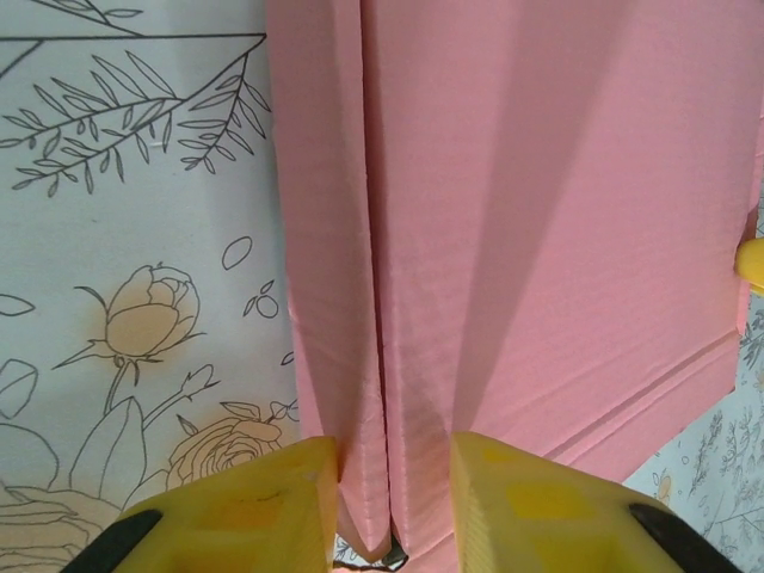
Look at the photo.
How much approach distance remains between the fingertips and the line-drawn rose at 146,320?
0.9 cm

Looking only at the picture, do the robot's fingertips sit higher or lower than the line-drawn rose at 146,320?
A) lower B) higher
A)

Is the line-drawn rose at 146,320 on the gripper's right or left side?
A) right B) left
B)

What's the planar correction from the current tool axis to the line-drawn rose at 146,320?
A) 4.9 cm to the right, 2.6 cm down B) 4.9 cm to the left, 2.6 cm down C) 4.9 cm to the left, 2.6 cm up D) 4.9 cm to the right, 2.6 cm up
C)

